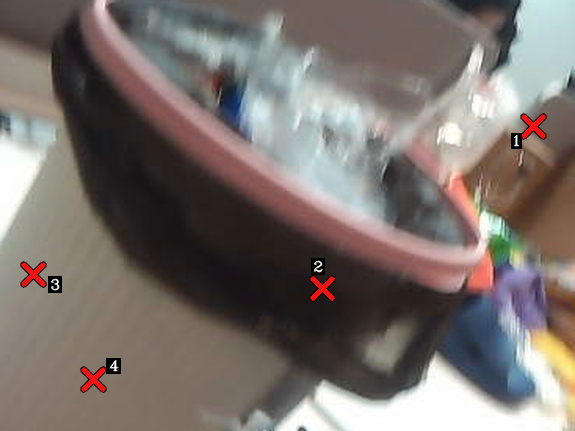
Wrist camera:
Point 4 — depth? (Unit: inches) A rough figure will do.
14
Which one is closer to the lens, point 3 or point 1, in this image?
point 3
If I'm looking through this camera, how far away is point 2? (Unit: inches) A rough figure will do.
12
